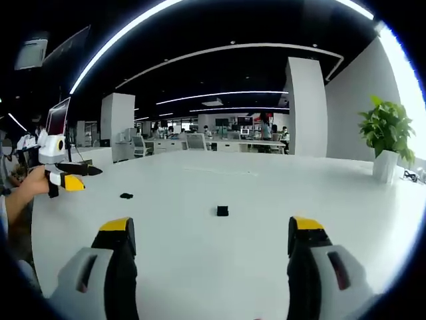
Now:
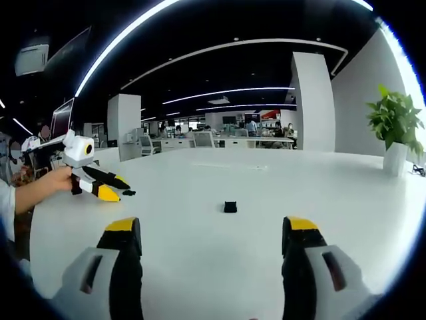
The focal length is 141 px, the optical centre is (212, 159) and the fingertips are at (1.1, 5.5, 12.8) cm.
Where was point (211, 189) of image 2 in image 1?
[204, 193]
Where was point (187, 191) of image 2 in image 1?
[181, 194]
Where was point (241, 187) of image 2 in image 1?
[233, 192]
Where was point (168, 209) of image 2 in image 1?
[164, 212]
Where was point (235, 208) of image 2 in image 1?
[226, 212]
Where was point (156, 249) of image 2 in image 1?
[150, 253]
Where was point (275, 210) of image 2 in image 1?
[267, 215]
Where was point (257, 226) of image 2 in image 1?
[249, 229]
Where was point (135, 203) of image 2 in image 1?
[132, 206]
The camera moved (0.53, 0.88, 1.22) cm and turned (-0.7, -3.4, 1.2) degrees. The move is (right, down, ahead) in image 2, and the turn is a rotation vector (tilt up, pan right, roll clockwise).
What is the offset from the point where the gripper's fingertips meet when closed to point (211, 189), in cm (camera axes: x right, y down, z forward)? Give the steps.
Same point in image 1: (204, 193)
Lens distortion: small
With the camera's turn undone = (204, 193) rotated by (0.7, 3.4, -1.2) degrees = (213, 191)
Disparity in x = 213 - 211 = 2 px, too small to triangulate
Depth by eye ≈ 33.9 cm
Right of the camera = (x - centre x) · depth / focal length = (211 - 212) · 33.9 / 141 = -0.2 cm
Down from the camera = (y - centre y) · depth / focal length = (189 - 159) · 33.9 / 141 = 7.2 cm
Offset = (right, down, depth) - fingertips = (-0.2, 7.2, 33.9) - (1.1, 5.5, 12.8) = (-1.3, 1.7, 21.1) cm
Is that point where the fingertips would close? no
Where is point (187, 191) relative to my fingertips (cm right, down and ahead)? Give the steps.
Same point in image 1: (181, 194)
Lens distortion: small
With the camera's turn undone = (181, 194) rotated by (0.7, 3.4, -1.2) degrees = (190, 192)
Disparity in x = 190 - 187 = 3 px, too small to triangulate
Depth by eye ≈ 32.6 cm
Right of the camera = (x - centre x) · depth / focal length = (187 - 212) · 32.6 / 141 = -5.8 cm
Down from the camera = (y - centre y) · depth / focal length = (191 - 159) · 32.6 / 141 = 7.4 cm
Offset = (right, down, depth) - fingertips = (-5.8, 7.4, 32.6) - (1.1, 5.5, 12.8) = (-6.9, 1.9, 19.8) cm
Is that point where the fingertips would close? no
